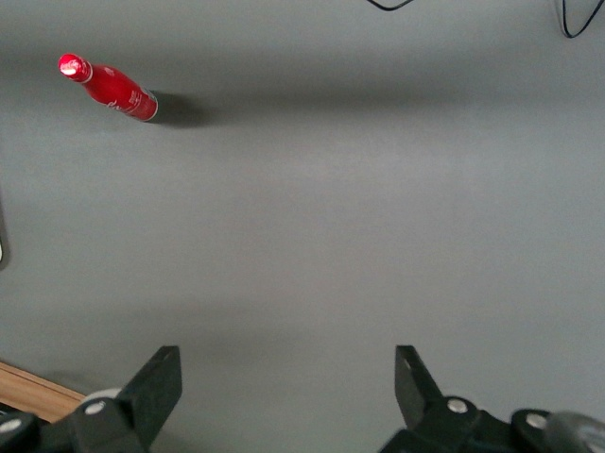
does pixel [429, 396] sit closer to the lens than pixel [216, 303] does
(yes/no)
Yes

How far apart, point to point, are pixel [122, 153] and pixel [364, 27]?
About 16.3 in

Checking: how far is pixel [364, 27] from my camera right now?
About 22.4 in

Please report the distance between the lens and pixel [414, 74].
About 22.9 in

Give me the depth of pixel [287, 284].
About 24.1 in

